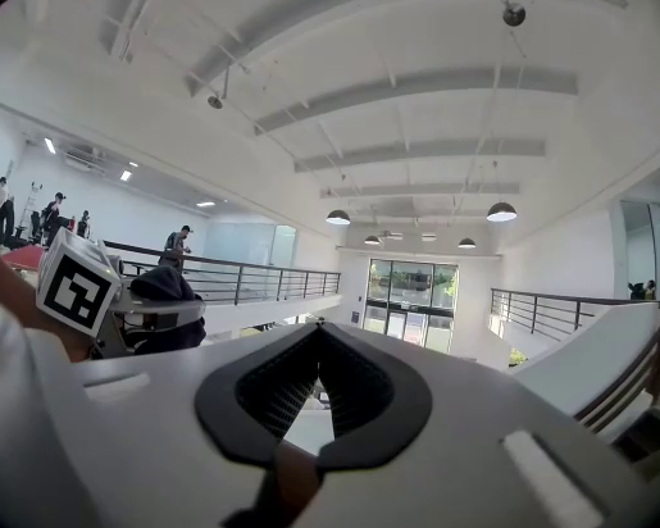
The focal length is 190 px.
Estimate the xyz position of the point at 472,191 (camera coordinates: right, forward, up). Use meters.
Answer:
(3.095, 3.531, 1.474)

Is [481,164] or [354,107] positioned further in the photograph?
[481,164]

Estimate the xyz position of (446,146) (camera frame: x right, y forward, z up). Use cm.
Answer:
(198.9, 265.8, 190.3)

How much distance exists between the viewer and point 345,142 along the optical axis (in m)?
3.12

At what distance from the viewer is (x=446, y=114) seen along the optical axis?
2.06 metres

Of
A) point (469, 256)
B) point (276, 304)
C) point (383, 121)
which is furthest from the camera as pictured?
point (469, 256)

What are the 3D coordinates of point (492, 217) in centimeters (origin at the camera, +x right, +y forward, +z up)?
(236.9, 233.5, 60.8)

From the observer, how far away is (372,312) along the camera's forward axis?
6883 millimetres

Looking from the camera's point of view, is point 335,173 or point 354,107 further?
point 335,173

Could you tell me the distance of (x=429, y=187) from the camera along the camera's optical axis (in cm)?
388.6

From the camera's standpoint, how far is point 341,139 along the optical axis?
9.927 feet

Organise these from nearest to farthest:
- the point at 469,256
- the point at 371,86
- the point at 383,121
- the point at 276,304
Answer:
1. the point at 371,86
2. the point at 383,121
3. the point at 276,304
4. the point at 469,256

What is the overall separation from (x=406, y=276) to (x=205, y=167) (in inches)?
248.15

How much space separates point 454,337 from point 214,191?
7400mm

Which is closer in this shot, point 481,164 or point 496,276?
point 481,164

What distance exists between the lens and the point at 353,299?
6863 millimetres

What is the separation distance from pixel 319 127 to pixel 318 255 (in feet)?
12.23

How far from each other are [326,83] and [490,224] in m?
5.95

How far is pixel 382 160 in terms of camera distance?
3181 mm

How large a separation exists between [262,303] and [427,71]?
177.59 inches

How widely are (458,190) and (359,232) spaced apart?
3.60m

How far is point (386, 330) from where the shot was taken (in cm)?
668.2

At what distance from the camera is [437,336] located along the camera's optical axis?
597.2 centimetres
